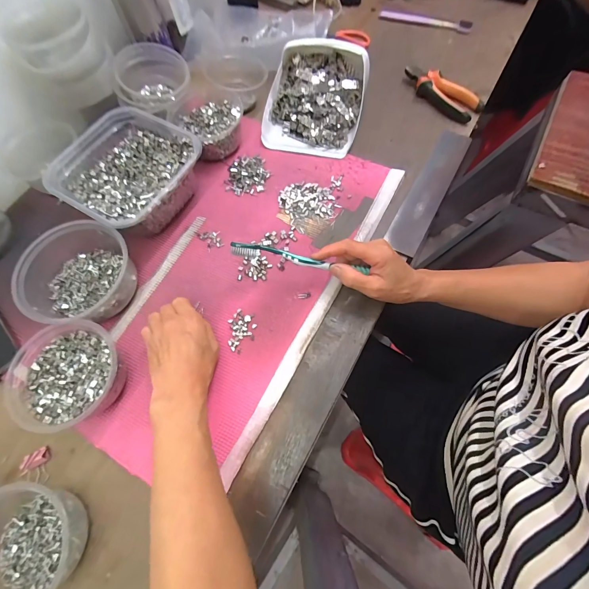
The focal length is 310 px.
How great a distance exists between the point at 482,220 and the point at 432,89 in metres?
0.278

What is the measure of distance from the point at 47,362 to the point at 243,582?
30.6 centimetres

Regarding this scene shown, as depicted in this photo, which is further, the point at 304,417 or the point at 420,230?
the point at 420,230

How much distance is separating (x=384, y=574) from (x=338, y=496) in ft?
0.716

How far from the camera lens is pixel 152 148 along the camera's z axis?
0.467 m

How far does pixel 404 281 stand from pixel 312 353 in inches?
5.64

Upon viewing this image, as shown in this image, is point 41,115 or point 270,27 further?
point 270,27

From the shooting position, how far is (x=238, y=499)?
0.340 m

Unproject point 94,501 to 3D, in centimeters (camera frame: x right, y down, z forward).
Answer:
(-22.1, 23.0, 34.6)

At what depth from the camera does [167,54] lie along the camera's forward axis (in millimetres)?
497

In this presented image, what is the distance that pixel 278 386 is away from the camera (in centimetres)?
37.5

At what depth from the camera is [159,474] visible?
0.844 ft

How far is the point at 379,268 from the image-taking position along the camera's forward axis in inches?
14.27

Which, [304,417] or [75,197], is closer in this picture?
[304,417]

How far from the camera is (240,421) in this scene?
1.184 ft

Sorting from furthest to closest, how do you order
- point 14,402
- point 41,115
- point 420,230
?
1. point 41,115
2. point 420,230
3. point 14,402

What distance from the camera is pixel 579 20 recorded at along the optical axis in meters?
0.679

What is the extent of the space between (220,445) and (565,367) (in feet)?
1.079

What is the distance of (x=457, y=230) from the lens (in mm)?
1167

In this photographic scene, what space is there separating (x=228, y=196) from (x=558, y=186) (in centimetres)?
53.8

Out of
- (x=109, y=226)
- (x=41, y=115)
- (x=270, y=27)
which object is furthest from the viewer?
(x=270, y=27)

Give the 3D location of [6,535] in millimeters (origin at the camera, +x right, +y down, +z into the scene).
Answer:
(-296, 248, 321)

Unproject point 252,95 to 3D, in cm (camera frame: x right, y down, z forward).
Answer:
(-7.5, -35.9, 56.2)
